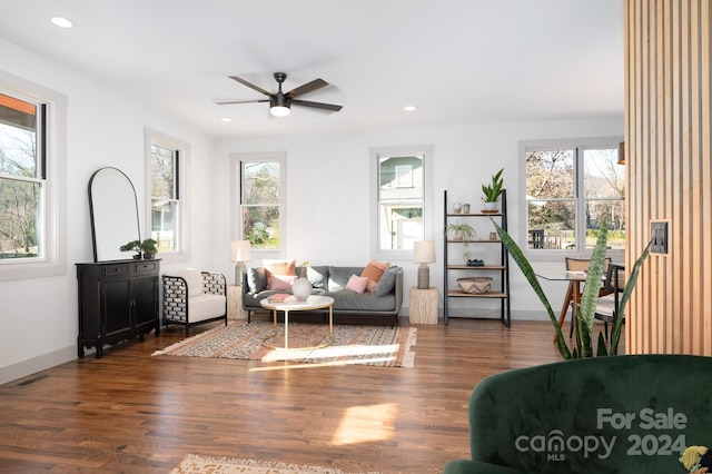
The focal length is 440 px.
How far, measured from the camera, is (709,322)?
4.69 ft

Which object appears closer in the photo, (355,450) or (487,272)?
(355,450)

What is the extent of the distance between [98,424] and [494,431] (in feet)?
8.55

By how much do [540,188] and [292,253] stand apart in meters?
3.81

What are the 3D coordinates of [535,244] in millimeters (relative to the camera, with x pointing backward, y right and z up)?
(-6301, 2572, -104)

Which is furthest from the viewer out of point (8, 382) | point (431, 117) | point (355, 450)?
point (431, 117)

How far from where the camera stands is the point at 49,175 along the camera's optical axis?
4090mm

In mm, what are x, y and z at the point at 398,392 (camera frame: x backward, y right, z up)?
(-3309, 322, -1167)

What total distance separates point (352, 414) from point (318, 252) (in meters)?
4.07

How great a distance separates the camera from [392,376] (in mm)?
3689

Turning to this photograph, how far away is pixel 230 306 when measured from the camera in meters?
6.42

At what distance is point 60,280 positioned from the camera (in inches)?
164

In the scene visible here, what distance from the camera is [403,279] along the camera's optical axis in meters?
6.49

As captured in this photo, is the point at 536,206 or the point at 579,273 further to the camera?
the point at 536,206

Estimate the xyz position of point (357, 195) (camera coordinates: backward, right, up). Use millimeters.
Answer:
(-6715, 25, 636)

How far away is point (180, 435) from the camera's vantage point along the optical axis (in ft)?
8.52

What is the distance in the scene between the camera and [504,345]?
4766 mm

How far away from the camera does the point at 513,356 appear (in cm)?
433

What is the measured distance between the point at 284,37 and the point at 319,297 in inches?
107

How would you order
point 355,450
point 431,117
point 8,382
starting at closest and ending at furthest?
point 355,450, point 8,382, point 431,117

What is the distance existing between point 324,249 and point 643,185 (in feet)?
17.2

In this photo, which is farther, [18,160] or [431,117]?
[431,117]

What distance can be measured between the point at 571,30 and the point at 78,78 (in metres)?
4.56
